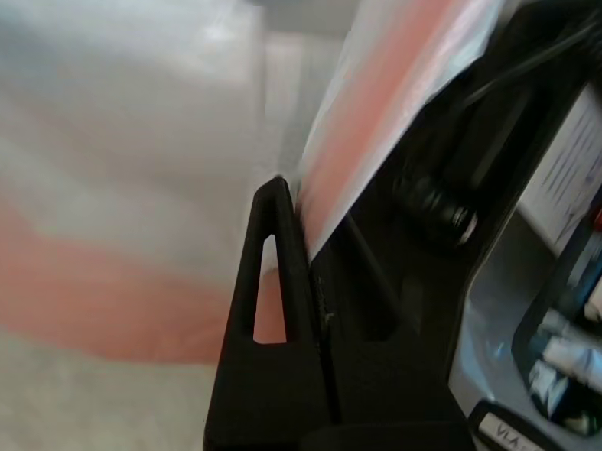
So how far away from us is pixel (478, 303) in this picture in cm? About 34.2 cm from the camera.
So how far away from us is pixel (585, 185) in this picture in cm? About 37.5 cm from the camera.
So how far away from us is pixel (170, 429) in this picture in cm? About 51.2 cm from the camera.
